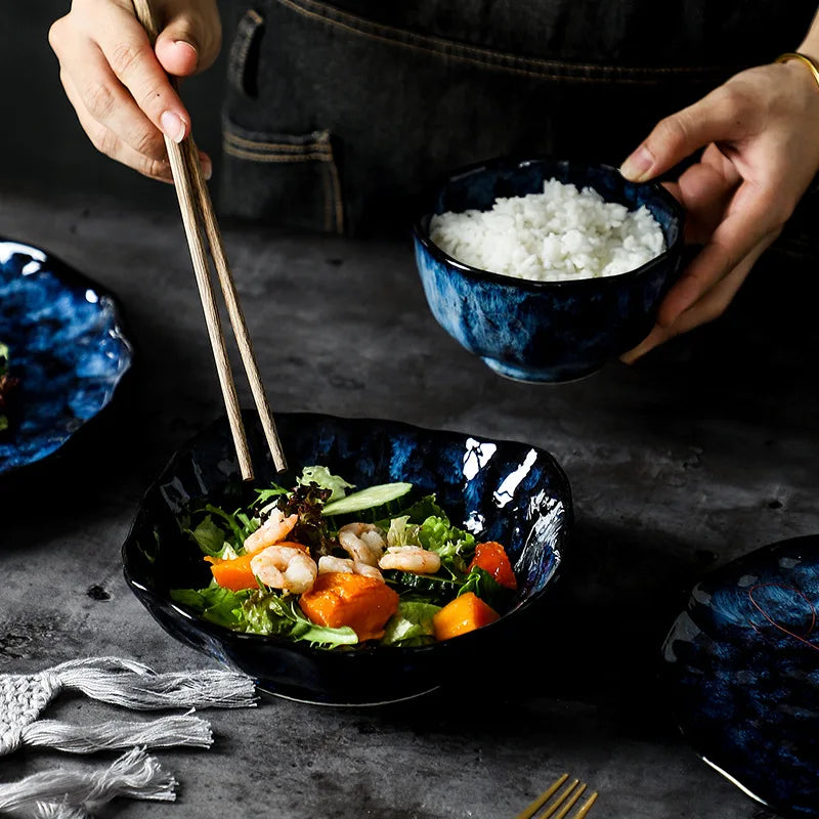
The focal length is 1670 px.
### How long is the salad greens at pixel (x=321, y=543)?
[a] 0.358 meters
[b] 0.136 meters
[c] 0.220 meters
b

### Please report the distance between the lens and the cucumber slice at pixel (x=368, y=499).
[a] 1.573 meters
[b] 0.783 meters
b

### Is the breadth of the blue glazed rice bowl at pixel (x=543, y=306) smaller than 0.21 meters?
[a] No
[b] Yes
b

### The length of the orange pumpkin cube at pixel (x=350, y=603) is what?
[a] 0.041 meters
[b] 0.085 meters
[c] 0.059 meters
a

